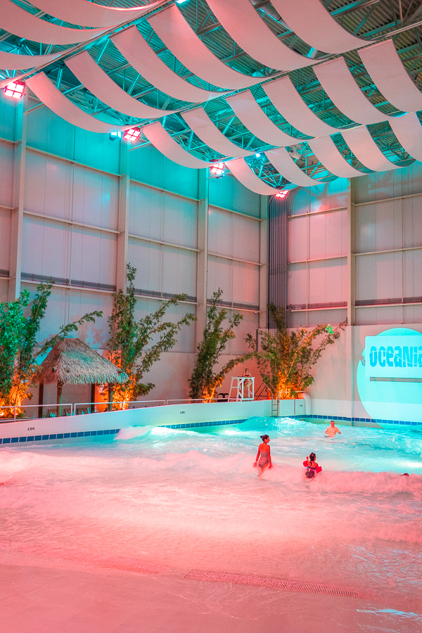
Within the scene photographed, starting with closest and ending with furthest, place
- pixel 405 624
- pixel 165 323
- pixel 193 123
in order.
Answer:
pixel 405 624 → pixel 193 123 → pixel 165 323

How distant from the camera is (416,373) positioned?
1805 cm

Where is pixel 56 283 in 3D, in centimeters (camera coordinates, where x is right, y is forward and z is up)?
(-471, 1644, 100)

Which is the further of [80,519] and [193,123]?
[193,123]

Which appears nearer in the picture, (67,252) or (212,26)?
(212,26)

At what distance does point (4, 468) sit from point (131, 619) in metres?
7.28

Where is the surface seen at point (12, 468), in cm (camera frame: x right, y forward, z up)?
(-365, 991, -279)

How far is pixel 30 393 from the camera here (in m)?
14.5

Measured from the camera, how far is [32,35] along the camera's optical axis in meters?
9.98

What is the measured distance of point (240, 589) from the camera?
4.22 metres

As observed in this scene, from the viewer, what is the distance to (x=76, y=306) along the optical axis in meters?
16.9

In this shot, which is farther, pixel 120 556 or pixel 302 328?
pixel 302 328

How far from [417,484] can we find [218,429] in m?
8.76

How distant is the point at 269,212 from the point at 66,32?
1431 cm

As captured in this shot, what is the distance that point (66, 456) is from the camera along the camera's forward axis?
11.1m

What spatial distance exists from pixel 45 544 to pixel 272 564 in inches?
95.9

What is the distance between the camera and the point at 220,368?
820 inches

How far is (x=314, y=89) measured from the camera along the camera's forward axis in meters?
14.7

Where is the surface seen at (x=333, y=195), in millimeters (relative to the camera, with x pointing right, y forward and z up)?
(4820, 21297, 4764)

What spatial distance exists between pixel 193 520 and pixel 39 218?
38.7 ft

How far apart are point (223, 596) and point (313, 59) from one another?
33.2ft

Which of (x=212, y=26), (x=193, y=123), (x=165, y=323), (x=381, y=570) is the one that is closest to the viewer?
(x=381, y=570)

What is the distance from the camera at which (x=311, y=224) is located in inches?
862
